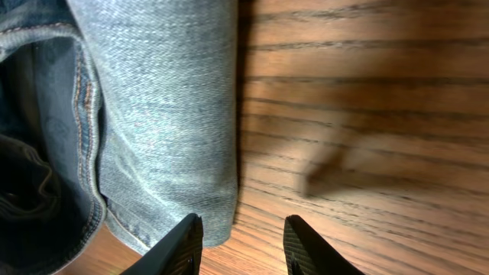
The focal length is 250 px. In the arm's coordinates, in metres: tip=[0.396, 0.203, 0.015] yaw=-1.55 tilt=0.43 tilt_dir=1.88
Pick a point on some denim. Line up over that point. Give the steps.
Denim: at (101, 66)
Going straight down, the gripper lands at: (262, 189)
Gap right in the picture ≈ -0.050 m
Gap up in the picture ≈ 0.056 m
Picture right, in the arm's axes = (cos(yaw), sin(yaw)) = (cos(-1.55), sin(-1.55)) = (0.021, -1.000)
Picture up, in the arm's axes = (-sin(yaw), cos(yaw)) = (1.000, 0.021)
Move = gap right · picture right + gap up · picture up = -0.050 · (0.021, -1.000) + 0.056 · (1.000, 0.021) = (0.055, 0.051) m
Goal = tip + move = (0.396, 0.203) + (0.055, 0.051) = (0.451, 0.254) m
Length of the move = √(0.055² + 0.051²) = 0.075 m
Lined up to begin with (within 0.02 m)? 0.075 ≥ 0.02, so no
